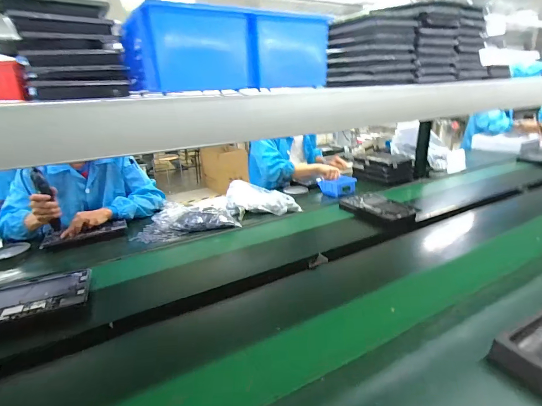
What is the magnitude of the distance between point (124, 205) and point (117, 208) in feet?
0.105

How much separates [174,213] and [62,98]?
1.906 feet

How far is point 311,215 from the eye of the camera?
4.296 feet

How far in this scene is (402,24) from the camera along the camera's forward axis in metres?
0.894

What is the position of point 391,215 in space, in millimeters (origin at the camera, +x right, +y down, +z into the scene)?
(407, 43, 1102)

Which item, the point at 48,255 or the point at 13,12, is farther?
the point at 48,255

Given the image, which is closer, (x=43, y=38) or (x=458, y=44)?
(x=43, y=38)

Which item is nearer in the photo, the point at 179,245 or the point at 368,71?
the point at 368,71

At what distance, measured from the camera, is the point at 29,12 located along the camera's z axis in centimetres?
52.4

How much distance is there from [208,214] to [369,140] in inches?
55.07

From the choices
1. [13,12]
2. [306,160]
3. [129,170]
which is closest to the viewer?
[13,12]

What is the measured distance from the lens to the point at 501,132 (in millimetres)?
2201

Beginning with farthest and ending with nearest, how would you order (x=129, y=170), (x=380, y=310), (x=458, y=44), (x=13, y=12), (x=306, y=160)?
1. (x=306, y=160)
2. (x=129, y=170)
3. (x=458, y=44)
4. (x=380, y=310)
5. (x=13, y=12)

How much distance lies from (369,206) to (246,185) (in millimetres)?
475

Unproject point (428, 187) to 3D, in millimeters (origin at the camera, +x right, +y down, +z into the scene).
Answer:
(779, -75, 1621)

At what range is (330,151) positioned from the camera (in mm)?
2209

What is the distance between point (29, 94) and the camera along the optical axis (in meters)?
0.524

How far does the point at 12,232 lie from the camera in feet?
3.133

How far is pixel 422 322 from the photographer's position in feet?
2.152

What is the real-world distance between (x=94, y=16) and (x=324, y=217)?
98.5 centimetres

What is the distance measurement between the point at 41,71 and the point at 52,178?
601mm

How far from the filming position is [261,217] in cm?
121.2

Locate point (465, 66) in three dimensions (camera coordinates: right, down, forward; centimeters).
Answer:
(62.7, -44.0, 106.1)
